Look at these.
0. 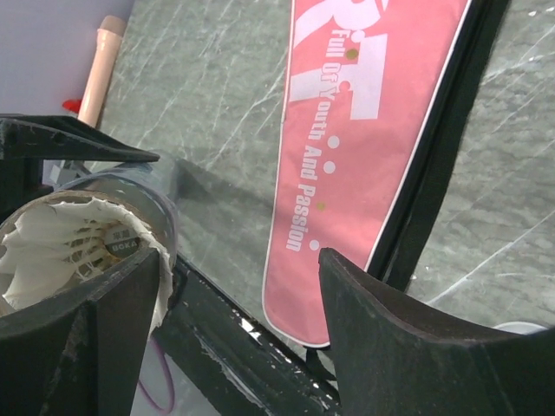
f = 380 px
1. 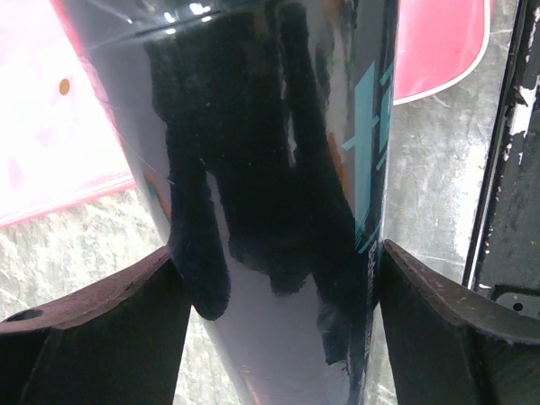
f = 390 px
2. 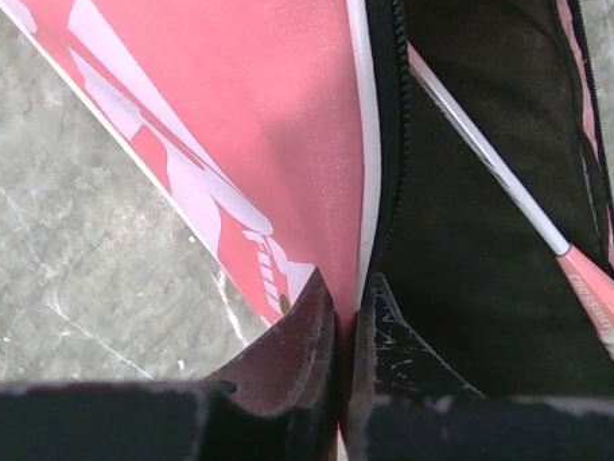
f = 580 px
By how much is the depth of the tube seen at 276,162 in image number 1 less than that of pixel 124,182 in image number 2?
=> 7.3 in.
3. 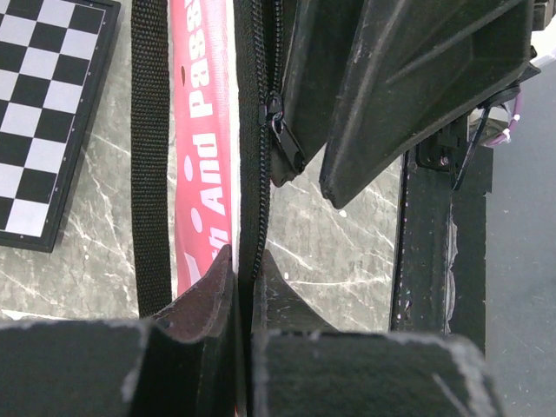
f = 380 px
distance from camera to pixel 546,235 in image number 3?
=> 20.6 in.
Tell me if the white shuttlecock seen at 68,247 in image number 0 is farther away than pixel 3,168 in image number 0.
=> No.
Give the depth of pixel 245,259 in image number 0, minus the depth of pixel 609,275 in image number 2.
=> 7.0 in.
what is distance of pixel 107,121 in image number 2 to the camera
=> 9.7 in.
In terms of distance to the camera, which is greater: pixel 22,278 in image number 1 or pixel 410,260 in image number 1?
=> Pixel 22,278 in image number 1.
